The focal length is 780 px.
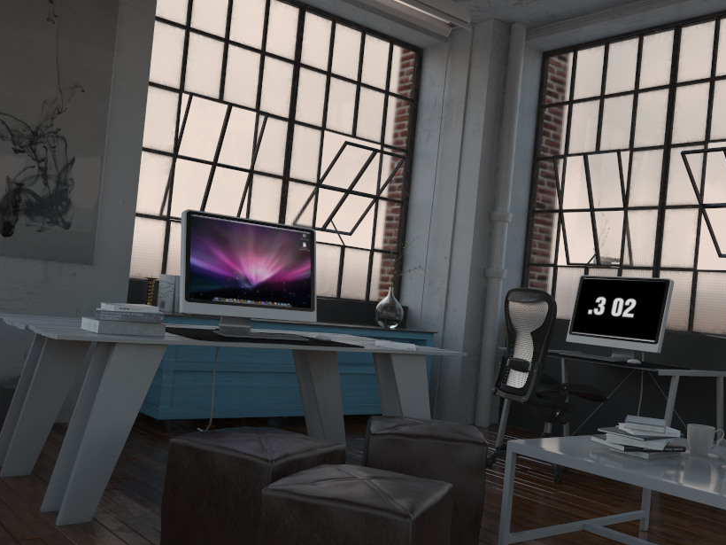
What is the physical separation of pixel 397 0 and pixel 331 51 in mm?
1965

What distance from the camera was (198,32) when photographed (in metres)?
5.66

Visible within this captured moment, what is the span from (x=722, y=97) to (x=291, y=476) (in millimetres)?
4538

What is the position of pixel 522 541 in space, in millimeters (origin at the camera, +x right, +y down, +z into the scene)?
(651, 1097, 3150)

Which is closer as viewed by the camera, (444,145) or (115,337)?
(115,337)

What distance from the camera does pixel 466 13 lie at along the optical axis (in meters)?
4.65

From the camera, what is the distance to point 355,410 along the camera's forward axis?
18.7 feet

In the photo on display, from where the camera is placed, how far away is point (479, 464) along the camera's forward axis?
2988 millimetres

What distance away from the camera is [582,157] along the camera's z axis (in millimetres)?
6121

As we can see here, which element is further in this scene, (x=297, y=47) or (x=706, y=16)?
(x=297, y=47)

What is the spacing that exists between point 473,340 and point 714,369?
6.13 feet

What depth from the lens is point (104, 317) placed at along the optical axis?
3.09 metres

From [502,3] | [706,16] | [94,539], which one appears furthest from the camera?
[502,3]

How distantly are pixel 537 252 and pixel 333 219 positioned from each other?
1754 mm

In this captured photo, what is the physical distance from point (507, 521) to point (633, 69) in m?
4.28

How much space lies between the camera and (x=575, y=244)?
638 centimetres

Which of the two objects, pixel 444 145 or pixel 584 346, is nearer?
pixel 584 346

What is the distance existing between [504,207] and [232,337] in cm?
336

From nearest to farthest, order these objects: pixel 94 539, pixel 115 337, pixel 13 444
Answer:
pixel 94 539
pixel 115 337
pixel 13 444

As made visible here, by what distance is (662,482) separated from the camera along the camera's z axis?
2.40 m

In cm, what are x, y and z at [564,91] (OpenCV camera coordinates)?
(168, -150, 651)

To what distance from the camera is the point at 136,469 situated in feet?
12.5

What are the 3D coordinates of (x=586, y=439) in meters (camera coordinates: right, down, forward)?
(0.89, 0.67, 3.09)
